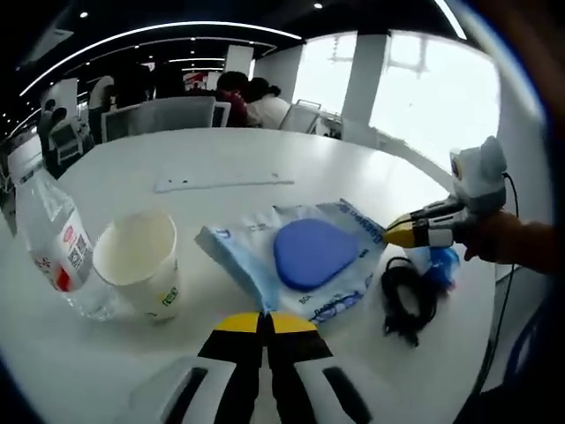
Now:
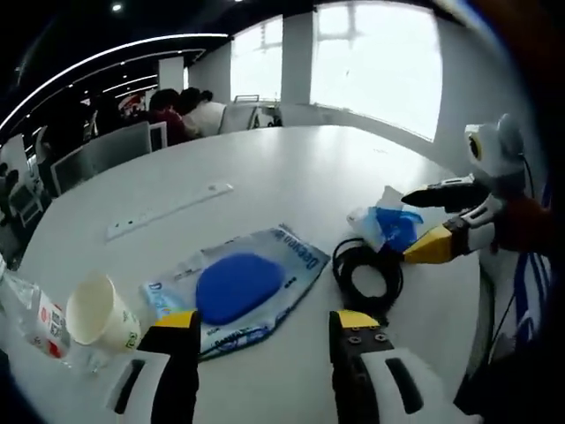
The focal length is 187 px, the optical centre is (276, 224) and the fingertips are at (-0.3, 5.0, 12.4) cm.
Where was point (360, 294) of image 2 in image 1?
[403, 309]
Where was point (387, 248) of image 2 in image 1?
[431, 275]
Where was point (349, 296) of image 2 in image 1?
[393, 307]
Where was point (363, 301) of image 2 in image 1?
[403, 316]
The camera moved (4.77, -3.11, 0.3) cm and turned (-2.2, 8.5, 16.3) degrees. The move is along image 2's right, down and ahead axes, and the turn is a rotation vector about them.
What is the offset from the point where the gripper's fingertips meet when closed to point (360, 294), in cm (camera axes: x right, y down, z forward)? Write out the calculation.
Same point in image 1: (403, 309)
Lens distortion: noticeable, but triangulation still works here
With the camera's turn undone = (403, 309) rotated by (2.2, -8.5, -16.3) degrees = (380, 262)
Disparity in y = 262 − 294 = -32 px
Pixels from centre = 262 − 224 = 38 px
Depth = (focal length × move down − pixels from centre × move ahead) ÷ disparity = (187 × (-3.11) − 38 × 0.3) ÷ (-32) = (-581.57 − 11.4) ÷ (-32) = -592.97 ÷ (-32) = 18.5 cm
Right of the camera ≈ 9.5 cm
Down from the camera ≈ 7.9 cm
Offset = (right, down, depth) − fingertips = (9.5, 7.9, 18.5) − (-0.3, 5.0, 12.4) = (9.8, 2.9, 6.1) cm
Between the fingers? no
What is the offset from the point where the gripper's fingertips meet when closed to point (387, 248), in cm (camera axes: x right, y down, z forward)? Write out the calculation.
Same point in image 1: (431, 275)
Lens distortion: too large to triangulate
Estimated depth ≈ 24.2 cm
Right of the camera ≈ 16.6 cm
Down from the camera ≈ 3.7 cm
Offset = (right, down, depth) − fingertips = (16.6, 3.7, 24.2) − (-0.3, 5.0, 12.4) = (16.9, -1.3, 11.8) cm
Between the fingers? no
